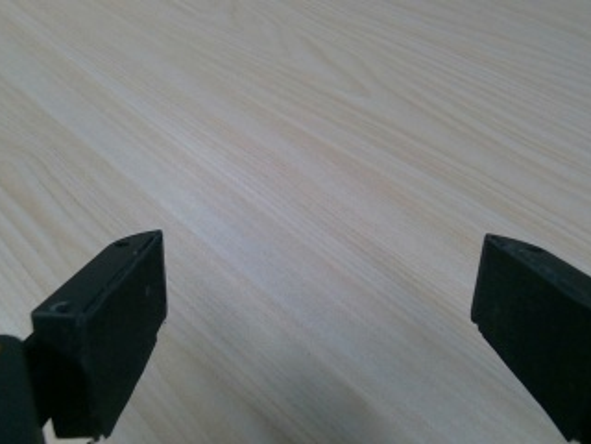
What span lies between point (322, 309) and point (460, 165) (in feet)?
0.363

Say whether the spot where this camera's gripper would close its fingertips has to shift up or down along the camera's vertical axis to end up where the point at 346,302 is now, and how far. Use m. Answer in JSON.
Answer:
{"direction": "down", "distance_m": 0.025}

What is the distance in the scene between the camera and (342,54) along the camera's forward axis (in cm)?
25.2

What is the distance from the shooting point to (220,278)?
0.509 feet

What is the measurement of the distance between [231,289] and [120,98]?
0.124 metres

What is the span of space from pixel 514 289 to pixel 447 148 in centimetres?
14.0

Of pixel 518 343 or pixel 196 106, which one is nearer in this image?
pixel 518 343

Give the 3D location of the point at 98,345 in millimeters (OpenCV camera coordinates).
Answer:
(-33, 20, 65)

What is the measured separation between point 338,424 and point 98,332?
9.4 centimetres

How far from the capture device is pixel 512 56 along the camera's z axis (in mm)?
275

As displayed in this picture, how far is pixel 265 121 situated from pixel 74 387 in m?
0.167

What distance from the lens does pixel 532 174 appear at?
0.210 metres

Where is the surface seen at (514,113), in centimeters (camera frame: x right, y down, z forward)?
(12.8, -6.3, 23.8)

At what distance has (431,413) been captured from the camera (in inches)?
5.36

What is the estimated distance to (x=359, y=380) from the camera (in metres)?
0.140

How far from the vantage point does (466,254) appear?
176 mm

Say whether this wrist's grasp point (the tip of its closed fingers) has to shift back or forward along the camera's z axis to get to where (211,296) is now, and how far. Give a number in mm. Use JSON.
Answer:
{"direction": "forward", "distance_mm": 38}

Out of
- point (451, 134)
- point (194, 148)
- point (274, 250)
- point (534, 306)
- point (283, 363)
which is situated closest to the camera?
point (534, 306)

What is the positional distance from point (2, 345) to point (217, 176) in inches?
5.11

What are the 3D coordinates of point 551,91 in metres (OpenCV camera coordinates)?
(0.160, -0.082, 0.256)

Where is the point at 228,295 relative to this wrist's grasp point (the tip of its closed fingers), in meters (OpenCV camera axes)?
(-0.030, 0.021, 0.039)

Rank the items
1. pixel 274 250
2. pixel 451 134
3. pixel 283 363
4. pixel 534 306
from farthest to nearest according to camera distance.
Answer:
pixel 451 134 → pixel 274 250 → pixel 283 363 → pixel 534 306

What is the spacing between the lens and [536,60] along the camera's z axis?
0.275 m

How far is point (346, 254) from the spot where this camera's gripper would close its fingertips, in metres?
0.058

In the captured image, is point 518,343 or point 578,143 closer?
point 518,343

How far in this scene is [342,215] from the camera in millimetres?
180
